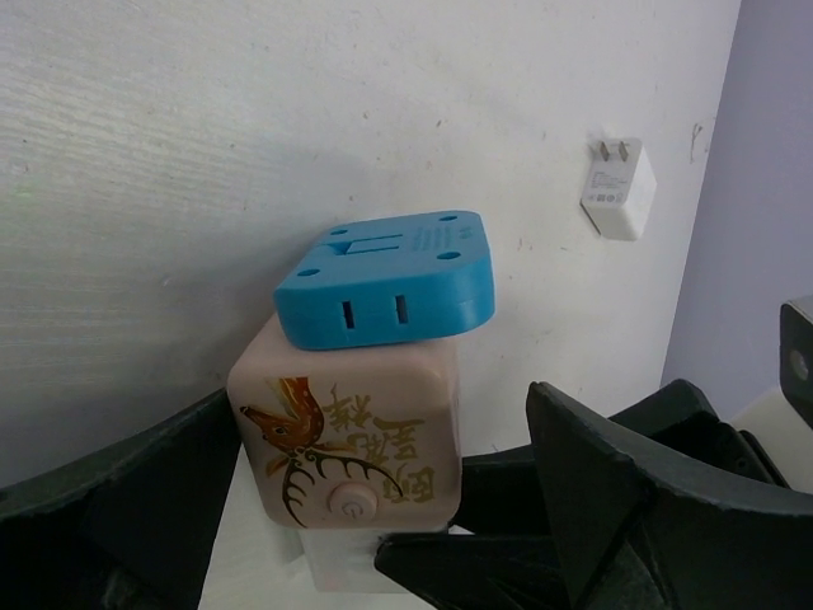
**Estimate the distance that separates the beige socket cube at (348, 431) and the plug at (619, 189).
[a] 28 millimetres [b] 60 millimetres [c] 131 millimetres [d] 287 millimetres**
d

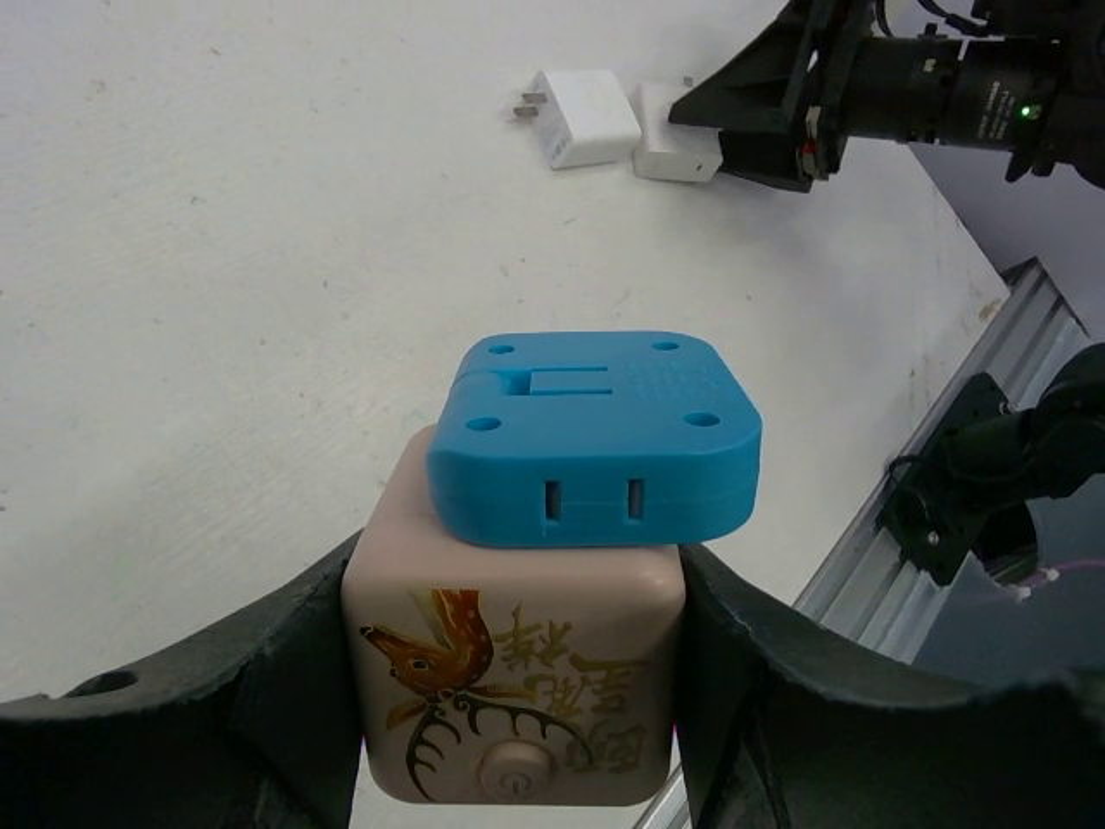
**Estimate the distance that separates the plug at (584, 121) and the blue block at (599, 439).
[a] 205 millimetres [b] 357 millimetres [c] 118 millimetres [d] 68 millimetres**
b

